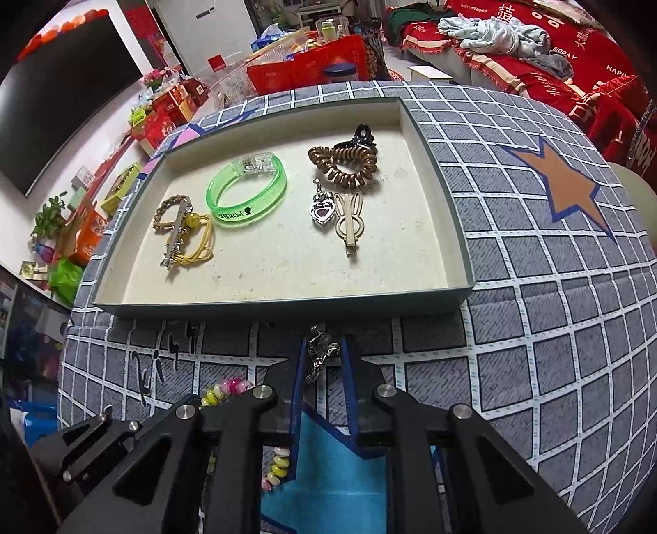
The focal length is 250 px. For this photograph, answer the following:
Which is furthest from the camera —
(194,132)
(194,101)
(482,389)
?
(194,101)

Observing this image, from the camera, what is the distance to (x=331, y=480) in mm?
106

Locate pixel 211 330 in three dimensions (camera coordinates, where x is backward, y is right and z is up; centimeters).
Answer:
(-16.1, -7.6, -3.4)

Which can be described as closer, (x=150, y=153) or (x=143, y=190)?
(x=143, y=190)

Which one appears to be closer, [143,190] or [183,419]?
[183,419]

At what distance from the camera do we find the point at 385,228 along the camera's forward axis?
0.166 meters

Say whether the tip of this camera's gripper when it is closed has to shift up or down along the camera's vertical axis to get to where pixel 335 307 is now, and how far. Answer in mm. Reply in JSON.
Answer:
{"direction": "up", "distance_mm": 24}

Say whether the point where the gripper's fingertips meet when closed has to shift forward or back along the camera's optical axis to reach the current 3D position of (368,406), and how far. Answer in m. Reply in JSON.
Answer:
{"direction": "back", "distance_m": 0.055}

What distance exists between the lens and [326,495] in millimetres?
102

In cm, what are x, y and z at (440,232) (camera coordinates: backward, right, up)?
(-15.0, 7.7, 3.2)

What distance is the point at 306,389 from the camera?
133 mm

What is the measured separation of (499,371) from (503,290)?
2.06 inches

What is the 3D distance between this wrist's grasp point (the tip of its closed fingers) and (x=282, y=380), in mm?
46

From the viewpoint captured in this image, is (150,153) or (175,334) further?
(150,153)

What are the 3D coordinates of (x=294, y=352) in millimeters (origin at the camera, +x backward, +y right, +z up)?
(-105, -12, -31)

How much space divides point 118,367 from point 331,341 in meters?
0.197

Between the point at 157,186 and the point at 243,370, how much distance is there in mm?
252

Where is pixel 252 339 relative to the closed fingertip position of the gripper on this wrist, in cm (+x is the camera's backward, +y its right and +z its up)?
(-2.3, -4.4, 0.0)

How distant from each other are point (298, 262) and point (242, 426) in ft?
0.389

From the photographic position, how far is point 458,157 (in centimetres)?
19.0

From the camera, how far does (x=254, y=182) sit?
21.6cm

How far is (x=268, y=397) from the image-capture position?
0.075 m

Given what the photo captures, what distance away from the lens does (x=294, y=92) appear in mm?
312

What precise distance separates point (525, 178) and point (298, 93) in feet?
1.083

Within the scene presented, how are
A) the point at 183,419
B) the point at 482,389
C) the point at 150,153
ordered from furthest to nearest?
the point at 150,153 → the point at 482,389 → the point at 183,419

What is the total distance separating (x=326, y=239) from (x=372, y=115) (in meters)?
0.154

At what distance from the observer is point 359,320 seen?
14.1 cm
